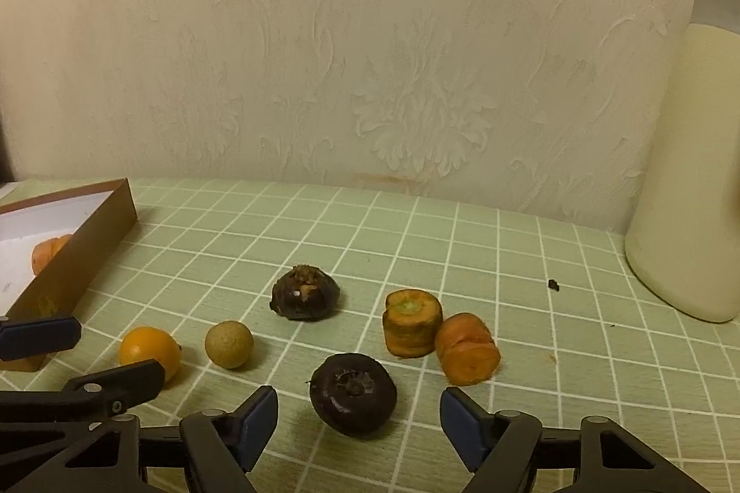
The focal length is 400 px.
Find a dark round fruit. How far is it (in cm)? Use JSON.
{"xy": [353, 393], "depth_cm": 17.1}
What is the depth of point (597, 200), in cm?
34.4
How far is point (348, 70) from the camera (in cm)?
34.6
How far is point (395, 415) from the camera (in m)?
0.189
